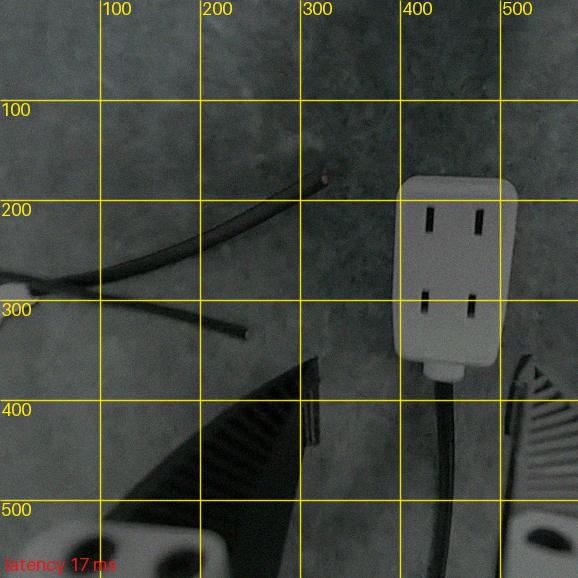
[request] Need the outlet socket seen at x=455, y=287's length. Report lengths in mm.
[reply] 48
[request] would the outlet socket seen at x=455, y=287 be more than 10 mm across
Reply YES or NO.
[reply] YES
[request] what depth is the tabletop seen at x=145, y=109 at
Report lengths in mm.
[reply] 167
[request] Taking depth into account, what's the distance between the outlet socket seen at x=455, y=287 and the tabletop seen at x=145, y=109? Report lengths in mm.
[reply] 109
